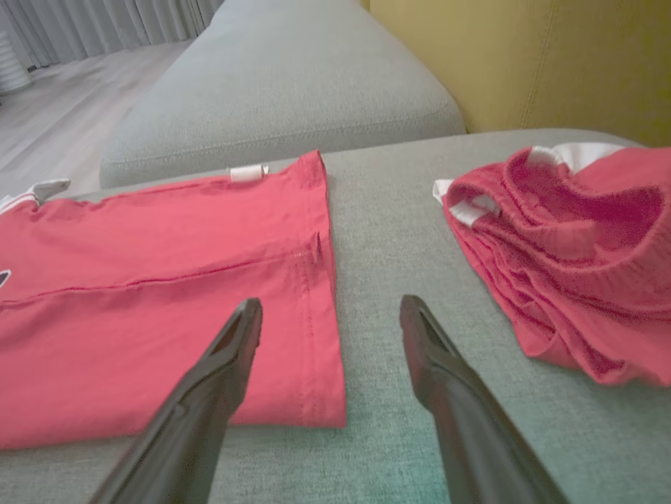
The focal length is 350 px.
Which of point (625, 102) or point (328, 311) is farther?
point (625, 102)

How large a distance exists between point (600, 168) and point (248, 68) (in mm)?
558

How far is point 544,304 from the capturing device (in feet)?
0.512

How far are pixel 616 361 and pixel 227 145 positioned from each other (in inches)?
18.42

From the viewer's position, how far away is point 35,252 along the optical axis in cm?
23.4

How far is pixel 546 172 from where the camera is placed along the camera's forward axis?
19.3 centimetres

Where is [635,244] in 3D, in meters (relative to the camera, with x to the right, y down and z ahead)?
(0.137, -0.003, 0.157)

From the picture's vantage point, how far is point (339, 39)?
70.9 cm

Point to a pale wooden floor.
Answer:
[39, 132]

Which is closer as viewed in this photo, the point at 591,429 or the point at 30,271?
the point at 591,429

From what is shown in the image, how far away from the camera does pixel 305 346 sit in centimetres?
15.3

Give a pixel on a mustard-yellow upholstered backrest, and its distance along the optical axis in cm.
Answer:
(563, 55), 40.3 cm

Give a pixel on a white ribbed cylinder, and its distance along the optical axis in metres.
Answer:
[3, 62], 2.329 metres

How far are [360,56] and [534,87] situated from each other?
0.296 m

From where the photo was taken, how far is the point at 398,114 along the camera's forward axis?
480 millimetres

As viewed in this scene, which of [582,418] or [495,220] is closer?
[582,418]

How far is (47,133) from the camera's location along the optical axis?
1.639 meters

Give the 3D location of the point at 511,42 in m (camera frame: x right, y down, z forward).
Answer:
(0.215, -0.255, 0.438)

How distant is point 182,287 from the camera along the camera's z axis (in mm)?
187

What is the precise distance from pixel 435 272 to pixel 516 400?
7.6cm
